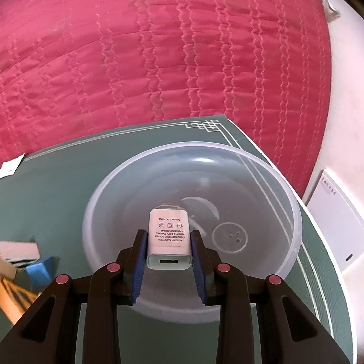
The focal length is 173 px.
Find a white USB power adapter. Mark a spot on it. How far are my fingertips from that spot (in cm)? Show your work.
Where the fingertips would meet: at (168, 237), depth ~ 12.9 cm
White USB power adapter: at (169, 237), depth ~ 10.9 cm
Ahead = object depth - fingertip depth = 10.9 - 12.9 = -2.0 cm
Right of the fingertips ~ 0.0 cm
Down from the fingertips ~ -0.5 cm
Straight-line distance = sqrt(ahead**2 + right**2 + down**2) = sqrt((-2.0)**2 + 0.0**2 + (-0.5)**2) = 2.1 cm
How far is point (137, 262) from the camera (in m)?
0.083
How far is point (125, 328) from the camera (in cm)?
10.9
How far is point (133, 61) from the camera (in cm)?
33.4
